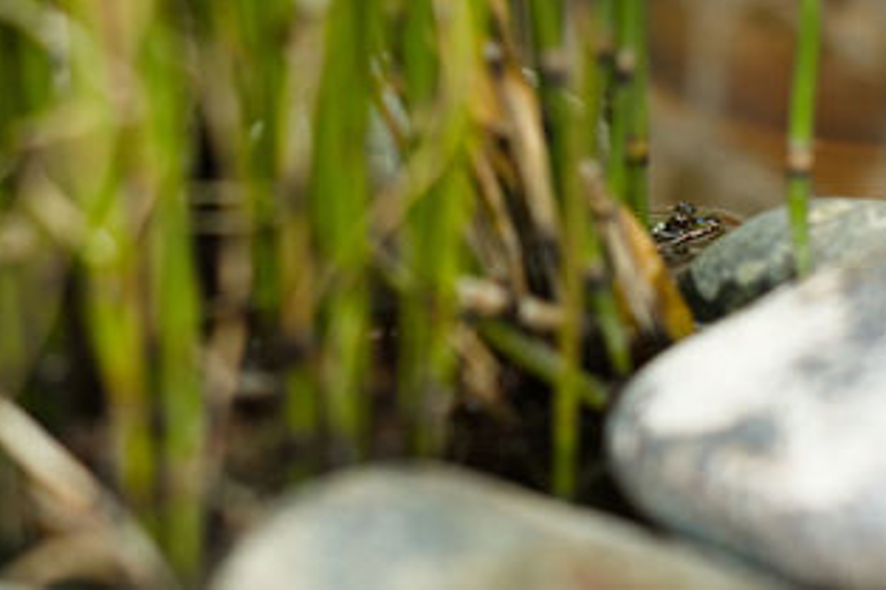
1. Between pixel 300,292 and the frog, which is nearer the lens?
Pixel 300,292
2. I want to know how far the gray rock @ 771,249 is from the camera. Measure in inches.
25.3 in
3. Estimate the distance from the camera to pixel 241,26. Measure in inches.
20.5 in
